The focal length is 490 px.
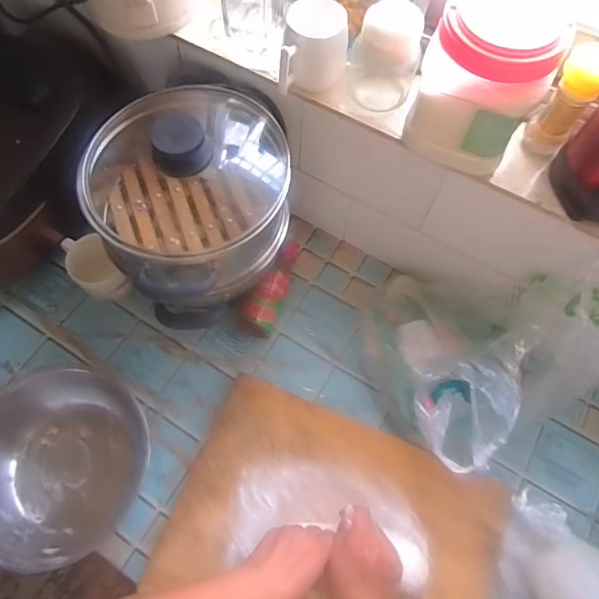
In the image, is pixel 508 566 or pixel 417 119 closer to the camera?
pixel 417 119

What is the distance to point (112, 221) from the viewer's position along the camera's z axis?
65.6 cm

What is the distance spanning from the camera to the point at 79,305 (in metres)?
0.784

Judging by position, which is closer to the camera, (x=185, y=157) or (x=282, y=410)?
(x=185, y=157)

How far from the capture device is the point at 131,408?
0.648 m

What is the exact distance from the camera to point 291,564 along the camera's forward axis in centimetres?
52.5

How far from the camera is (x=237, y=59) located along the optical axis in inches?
24.46

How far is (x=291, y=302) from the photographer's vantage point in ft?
2.623

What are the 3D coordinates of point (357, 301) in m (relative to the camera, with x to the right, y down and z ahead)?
(0.093, 0.002, 0.806)

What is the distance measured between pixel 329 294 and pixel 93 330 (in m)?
0.381

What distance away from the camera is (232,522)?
64.7cm

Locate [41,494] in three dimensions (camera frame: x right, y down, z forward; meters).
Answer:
(-0.356, 0.269, 0.679)

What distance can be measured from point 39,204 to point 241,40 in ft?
1.199

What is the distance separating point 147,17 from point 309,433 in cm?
59.0

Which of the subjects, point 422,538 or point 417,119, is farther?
point 422,538

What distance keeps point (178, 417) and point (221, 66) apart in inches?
19.62

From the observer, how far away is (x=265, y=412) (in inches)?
27.83

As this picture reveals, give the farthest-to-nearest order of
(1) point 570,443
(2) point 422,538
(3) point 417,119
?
(1) point 570,443 → (2) point 422,538 → (3) point 417,119

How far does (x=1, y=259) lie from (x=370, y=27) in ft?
2.139

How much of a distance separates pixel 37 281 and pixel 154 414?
30.5 cm

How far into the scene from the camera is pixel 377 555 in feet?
1.816

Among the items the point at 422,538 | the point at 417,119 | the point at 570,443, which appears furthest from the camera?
the point at 570,443

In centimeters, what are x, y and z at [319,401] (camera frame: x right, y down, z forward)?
(2.9, 14.9, 73.4)
